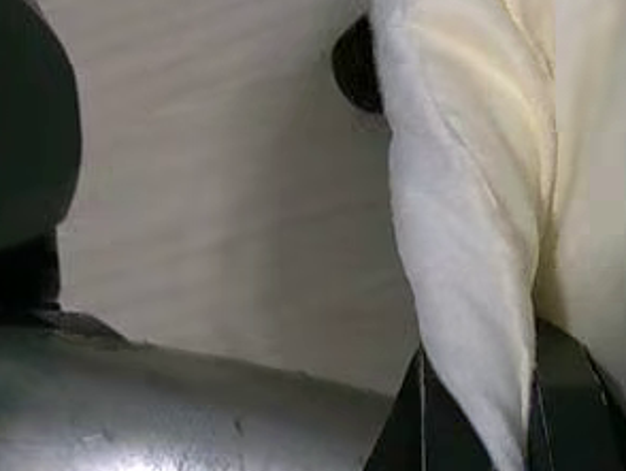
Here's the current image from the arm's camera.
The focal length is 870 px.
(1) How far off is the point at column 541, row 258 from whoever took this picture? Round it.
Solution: Estimated at 9 centimetres.
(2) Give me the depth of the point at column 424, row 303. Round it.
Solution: The point at column 424, row 303 sits about 8 centimetres away.
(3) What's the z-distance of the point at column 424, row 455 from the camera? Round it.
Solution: Maybe 7 centimetres.
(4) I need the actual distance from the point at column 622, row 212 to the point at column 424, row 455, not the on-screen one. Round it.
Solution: Around 4 centimetres, point to point.
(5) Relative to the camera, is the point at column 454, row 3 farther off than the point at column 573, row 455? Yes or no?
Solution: yes
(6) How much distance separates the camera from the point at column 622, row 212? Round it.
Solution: 9 centimetres or so.
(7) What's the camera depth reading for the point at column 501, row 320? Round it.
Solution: 8 centimetres or so.
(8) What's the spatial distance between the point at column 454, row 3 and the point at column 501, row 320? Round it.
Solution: Just about 4 centimetres.
